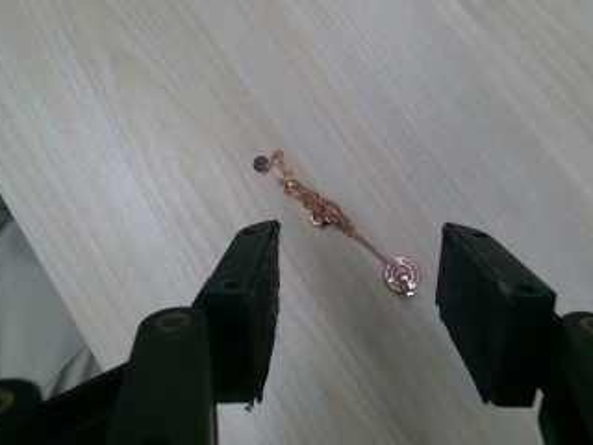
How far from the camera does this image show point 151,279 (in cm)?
15.8

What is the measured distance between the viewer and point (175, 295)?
0.513 feet

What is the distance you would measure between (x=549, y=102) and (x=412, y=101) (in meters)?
0.053

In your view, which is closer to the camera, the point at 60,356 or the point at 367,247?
the point at 367,247

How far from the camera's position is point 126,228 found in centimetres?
16.1

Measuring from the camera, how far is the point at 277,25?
16.3 cm

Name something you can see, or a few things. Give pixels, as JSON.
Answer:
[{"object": "thin rose-gold chain", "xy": [336, 223]}]

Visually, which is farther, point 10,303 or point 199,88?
point 10,303

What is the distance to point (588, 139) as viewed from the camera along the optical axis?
0.146m

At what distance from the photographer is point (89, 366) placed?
10.24 inches

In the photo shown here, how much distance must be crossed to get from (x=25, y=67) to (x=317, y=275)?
5.80 inches

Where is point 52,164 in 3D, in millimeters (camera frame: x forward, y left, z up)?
(166, 97, 23)

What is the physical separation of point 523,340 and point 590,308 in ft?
0.329

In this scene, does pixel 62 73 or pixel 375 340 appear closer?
pixel 375 340

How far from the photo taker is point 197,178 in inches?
6.30

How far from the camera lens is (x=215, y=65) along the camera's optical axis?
0.537 ft

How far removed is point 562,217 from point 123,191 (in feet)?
0.554

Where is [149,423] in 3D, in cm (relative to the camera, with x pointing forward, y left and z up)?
(5.0, 1.8, -2.5)
